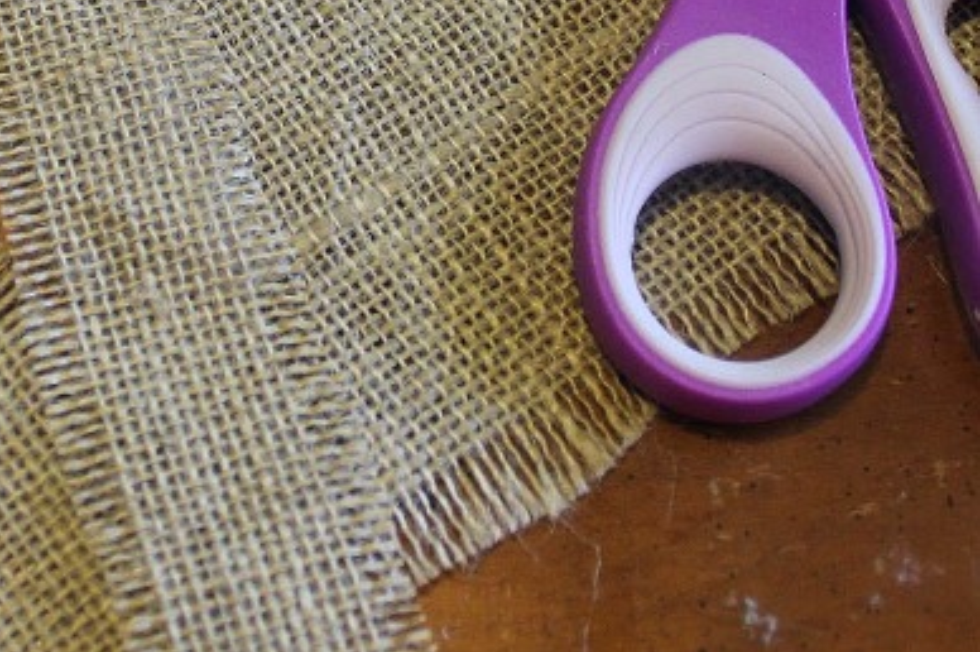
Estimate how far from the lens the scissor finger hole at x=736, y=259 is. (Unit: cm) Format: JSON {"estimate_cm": 32.5}
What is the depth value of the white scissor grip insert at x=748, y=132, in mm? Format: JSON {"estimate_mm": 321}
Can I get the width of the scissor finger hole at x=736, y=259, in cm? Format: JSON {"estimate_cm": 2.8}
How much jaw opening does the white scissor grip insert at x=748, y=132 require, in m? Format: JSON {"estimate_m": 0.036}
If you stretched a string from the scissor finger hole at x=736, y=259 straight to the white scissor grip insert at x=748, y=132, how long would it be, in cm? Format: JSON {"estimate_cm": 1.8}
